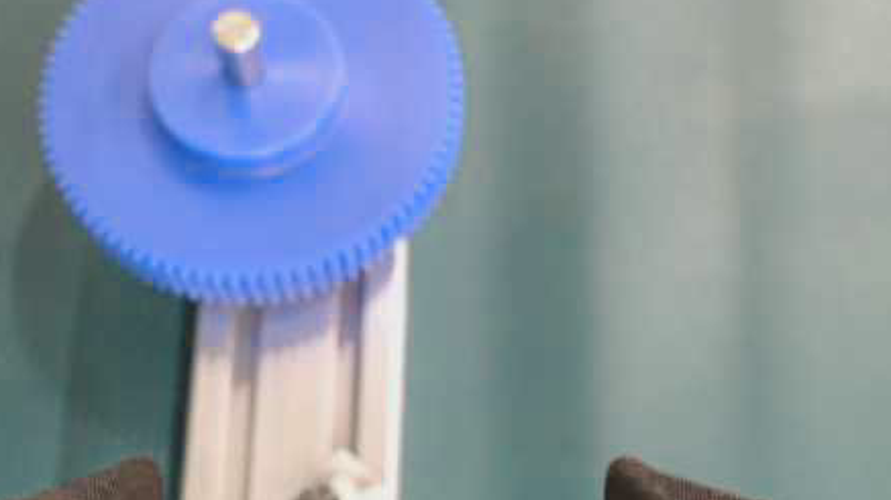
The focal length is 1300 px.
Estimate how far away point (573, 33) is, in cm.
43.8
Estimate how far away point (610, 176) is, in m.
0.42
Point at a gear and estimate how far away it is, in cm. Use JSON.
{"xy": [235, 178], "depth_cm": 36.1}
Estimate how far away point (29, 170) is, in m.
0.42
